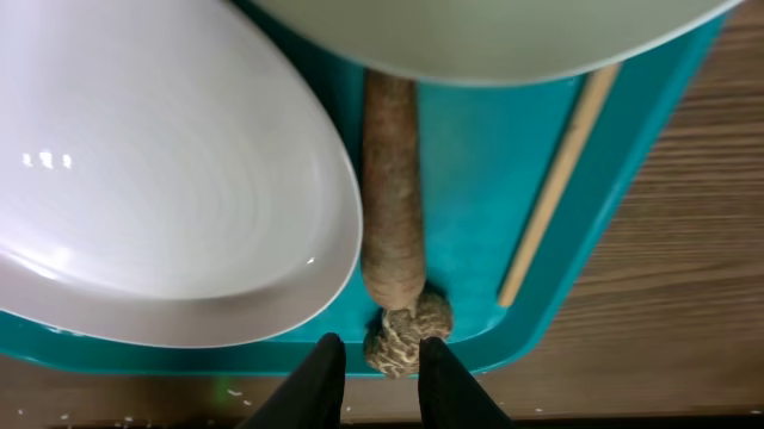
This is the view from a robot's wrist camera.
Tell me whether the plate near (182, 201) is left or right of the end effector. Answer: Left.
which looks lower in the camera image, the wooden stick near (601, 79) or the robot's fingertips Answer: The robot's fingertips.
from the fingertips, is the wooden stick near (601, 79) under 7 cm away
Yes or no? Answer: No.
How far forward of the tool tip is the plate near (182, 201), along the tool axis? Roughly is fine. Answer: 7 cm.
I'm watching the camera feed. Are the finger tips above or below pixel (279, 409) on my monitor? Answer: Above.
